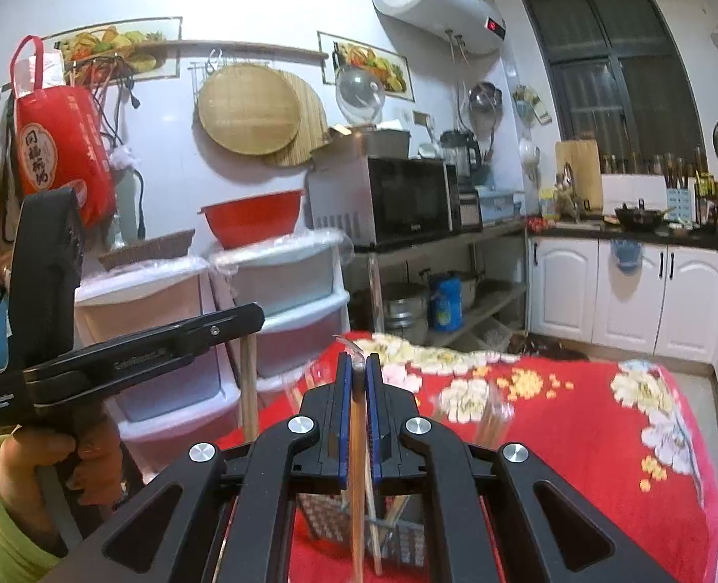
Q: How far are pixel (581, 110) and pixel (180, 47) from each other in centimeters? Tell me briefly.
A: distance from pixel (581, 110) to pixel (180, 47) is roughly 246.8 centimetres
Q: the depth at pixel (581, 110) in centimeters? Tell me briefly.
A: Along the camera's viewing axis, pixel (581, 110) is 159.5 centimetres out.
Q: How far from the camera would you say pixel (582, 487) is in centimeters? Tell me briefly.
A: The z-distance from the camera to pixel (582, 487) is 26.1 centimetres.
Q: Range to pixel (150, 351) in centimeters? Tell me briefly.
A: The distance between the lens and pixel (150, 351) is 11.5 centimetres.
